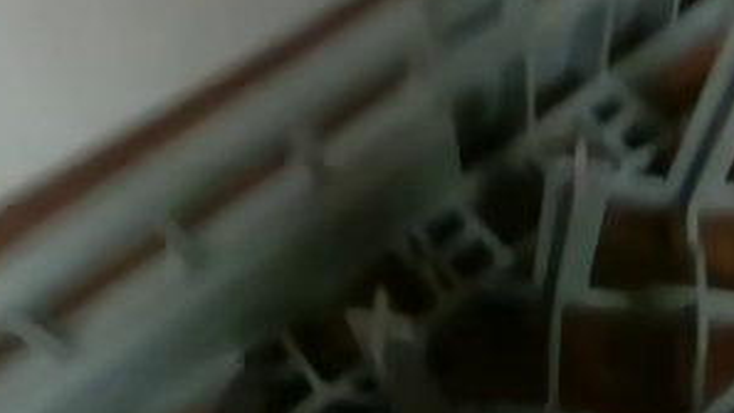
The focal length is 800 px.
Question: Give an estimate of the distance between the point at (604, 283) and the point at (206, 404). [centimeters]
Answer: 12.0 centimeters

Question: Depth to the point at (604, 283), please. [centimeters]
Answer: 23.5 centimeters

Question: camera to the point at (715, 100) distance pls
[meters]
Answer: 0.201 meters

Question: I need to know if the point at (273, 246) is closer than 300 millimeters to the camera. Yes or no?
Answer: yes

